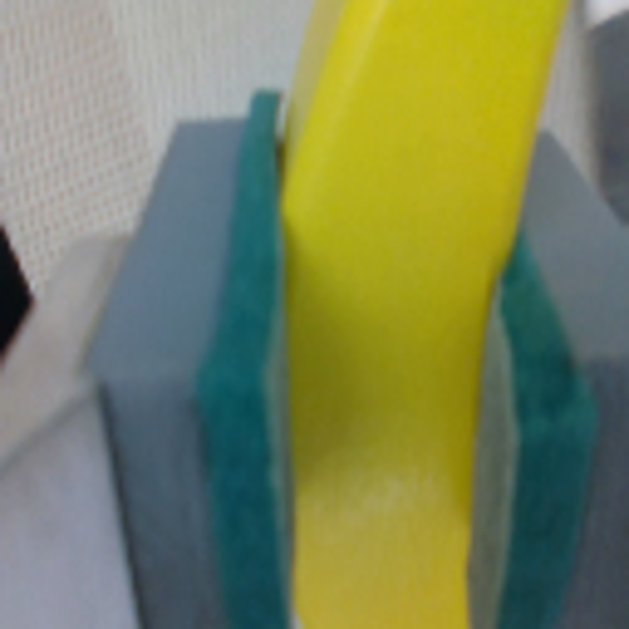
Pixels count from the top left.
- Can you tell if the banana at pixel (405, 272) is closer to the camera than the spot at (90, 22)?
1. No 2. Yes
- 2
